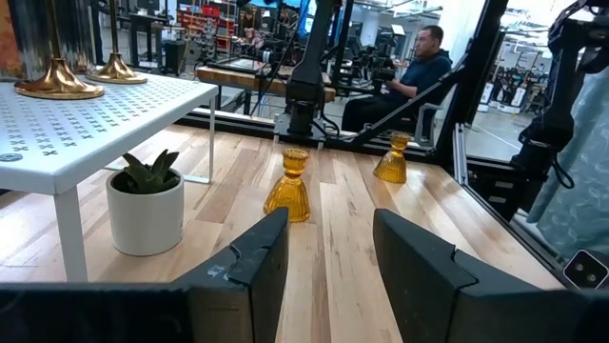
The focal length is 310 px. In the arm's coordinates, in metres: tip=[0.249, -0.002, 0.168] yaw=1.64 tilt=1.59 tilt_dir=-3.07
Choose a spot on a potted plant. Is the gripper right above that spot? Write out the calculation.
Potted plant: at (146, 202)
Going straight down, the gripper lands: below the picture
Error right in the picture ≈ -0.160 m
Error up in the picture ≈ 0.188 m
Picture right, in the arm's axes = (cos(yaw), sin(yaw)) = (cos(1.64), sin(1.64)) = (-0.069, 0.998)
Picture up, in the arm's axes = (-sin(yaw), cos(yaw)) = (-0.998, -0.069)
Move = error right × picture right + error up × picture up = -0.160 × (-0.069, 0.998) + 0.188 × (-0.998, -0.069) = (-0.177, -0.173) m
Goal = tip + move = (0.249, -0.002) + (-0.177, -0.173) = (0.072, -0.175) m
Distance to move = √((-0.177)² + (-0.173)²) = 0.248 m
Lined up (within 0.02 m)? 0.248 ≥ 0.02, so no
